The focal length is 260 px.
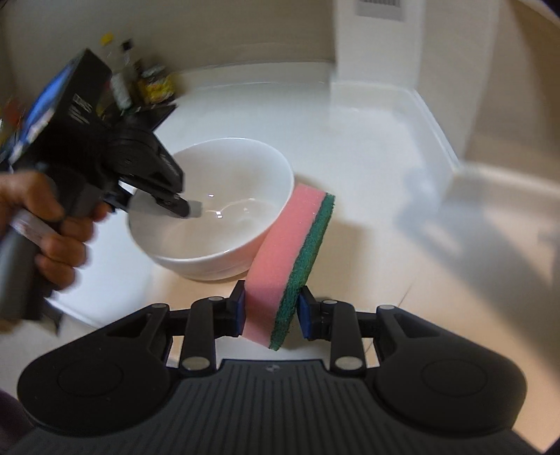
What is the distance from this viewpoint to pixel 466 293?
20.1 centimetres

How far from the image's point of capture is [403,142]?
0.358 meters

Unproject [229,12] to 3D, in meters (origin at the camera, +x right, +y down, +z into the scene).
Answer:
(-0.092, -0.474, 0.427)

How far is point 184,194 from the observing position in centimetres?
28.9

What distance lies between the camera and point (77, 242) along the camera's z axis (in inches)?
5.19

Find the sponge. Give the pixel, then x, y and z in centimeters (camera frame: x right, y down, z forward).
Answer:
[290, 263], at (1.0, 1.9, 13.3)

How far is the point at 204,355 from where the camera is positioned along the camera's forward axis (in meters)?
0.061

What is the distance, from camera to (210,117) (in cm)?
46.9

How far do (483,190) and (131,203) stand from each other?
1.285 feet

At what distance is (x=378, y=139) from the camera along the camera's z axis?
0.368m

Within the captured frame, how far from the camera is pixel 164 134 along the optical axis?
45.9cm

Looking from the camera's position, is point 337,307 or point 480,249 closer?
point 337,307

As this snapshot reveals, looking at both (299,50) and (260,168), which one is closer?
(260,168)

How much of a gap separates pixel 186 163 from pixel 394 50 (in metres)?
0.381

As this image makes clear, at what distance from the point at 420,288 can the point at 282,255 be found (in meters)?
0.164

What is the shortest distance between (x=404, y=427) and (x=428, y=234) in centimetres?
26.5

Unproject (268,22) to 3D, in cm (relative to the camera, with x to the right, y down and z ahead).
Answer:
(-0.6, -44.3, 44.0)

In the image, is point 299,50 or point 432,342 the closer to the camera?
point 432,342
